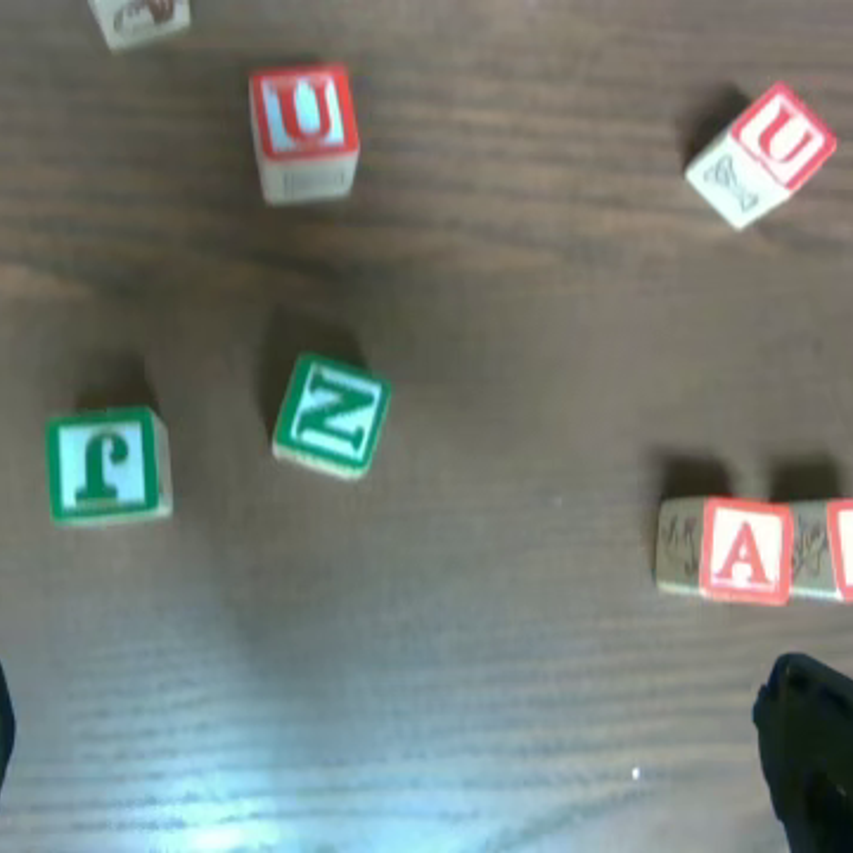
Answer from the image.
Query: Along the viewing direction, how far away is the green cube at (332, 415)? [centimeters] Roughly is fine. Spell it out.
Result: Twenty-three centimetres
Query: How wide is the plain-sided cube at (105, 446), for grasping purposes? [centimeters] Roughly is fine. Spell it out.
Result: Three centimetres
Query: Any idea how wide the green cube at (332, 415) is? [centimeters] Roughly is fine. Spell it out.
Result: Three centimetres
